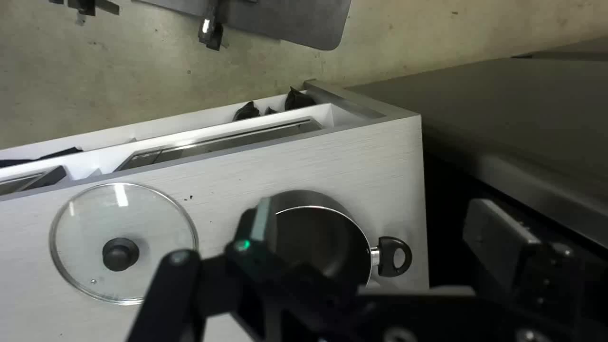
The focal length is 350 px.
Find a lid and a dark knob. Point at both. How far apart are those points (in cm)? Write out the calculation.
Lid: pixel (121, 224), depth ≈ 62.9 cm
Dark knob: pixel (121, 251), depth ≈ 58.5 cm
Offset in the image plane ≈ 4.4 cm
Depth offset = 62.9 - 58.5 = 4.4 cm
Distance = √(offset in the image plane² + depth offset²) = √(4.4² + 4.4²) = 6.2 cm
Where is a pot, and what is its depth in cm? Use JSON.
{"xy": [321, 239], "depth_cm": 68.4}
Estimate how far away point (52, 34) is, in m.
1.328
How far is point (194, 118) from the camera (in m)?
1.328
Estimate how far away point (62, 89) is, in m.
1.392
